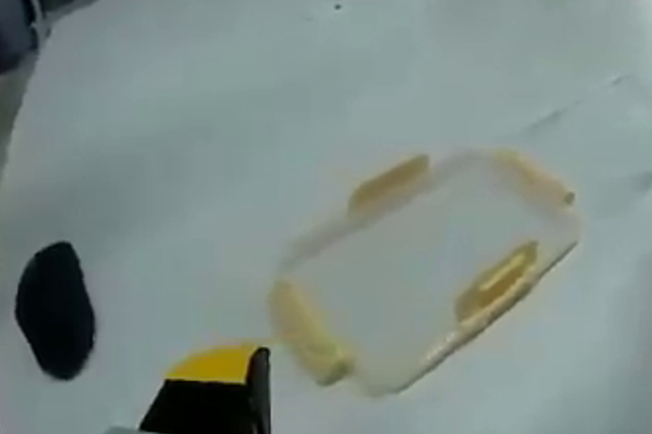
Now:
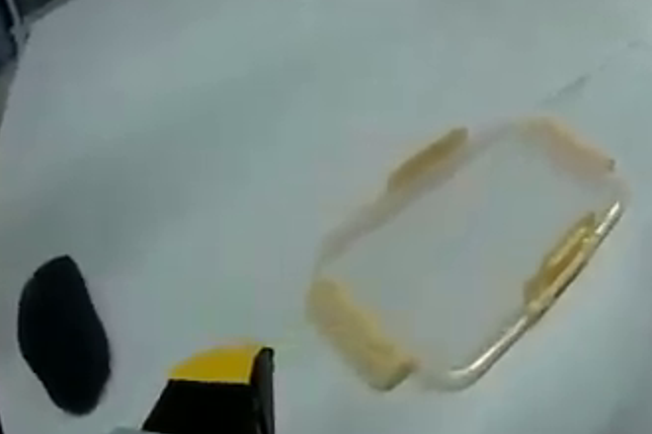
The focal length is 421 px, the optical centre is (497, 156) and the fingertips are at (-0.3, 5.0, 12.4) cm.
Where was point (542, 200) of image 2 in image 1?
[495, 226]
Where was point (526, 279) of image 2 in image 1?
[457, 298]
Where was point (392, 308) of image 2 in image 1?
[340, 313]
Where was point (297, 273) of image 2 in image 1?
[262, 274]
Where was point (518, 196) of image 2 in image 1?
[473, 222]
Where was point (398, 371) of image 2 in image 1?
[335, 369]
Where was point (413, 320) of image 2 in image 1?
[357, 326]
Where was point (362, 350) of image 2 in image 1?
[304, 347]
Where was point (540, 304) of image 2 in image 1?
[474, 323]
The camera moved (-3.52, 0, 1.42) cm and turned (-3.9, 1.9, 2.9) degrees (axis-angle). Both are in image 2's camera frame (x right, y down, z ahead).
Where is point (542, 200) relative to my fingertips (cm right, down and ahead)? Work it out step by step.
Match in image 1: (495, 226)
Lens distortion: small
With the camera's turn undone = (495, 226) rotated by (3.9, -1.9, -2.9) degrees = (484, 197)
Parallax in x = 484 − 542 = -58 px
Pixels from centre = 484 − 497 = -13 px
Depth = (focal length × move right − pixels from centre × move ahead) / parallax = (421 × (-3.52) − (-13) × 1.42) / (-58) = (-1481.92 − (-18.46)) / (-58) = -1463.46 / (-58) = 25.2 cm
Right of the camera = (x − centre x) × depth / focal length = (542 − 497) × 25.2 / 421 = 2.7 cm
Down from the camera = (y − centre y) × depth / focal length = (200 − 156) × 25.2 / 421 = 2.6 cm
Offset = (right, down, depth) − fingertips = (2.7, 2.6, 25.2) − (-0.3, 5.0, 12.4) = (3.0, -2.4, 12.8) cm
Between the fingers? no
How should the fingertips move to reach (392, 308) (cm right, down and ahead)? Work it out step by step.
Match in image 1: (340, 313)
Lens distortion: too large to triangulate
Estimated depth ≈ 19.4 cm
Right of the camera ≈ -5.2 cm
Down from the camera ≈ 7.5 cm
Offset = (right, down, depth) − fingertips = (-5.2, 7.5, 19.4) − (-0.3, 5.0, 12.4) = (-4.9, 2.5, 7.0) cm
Between the fingers? no
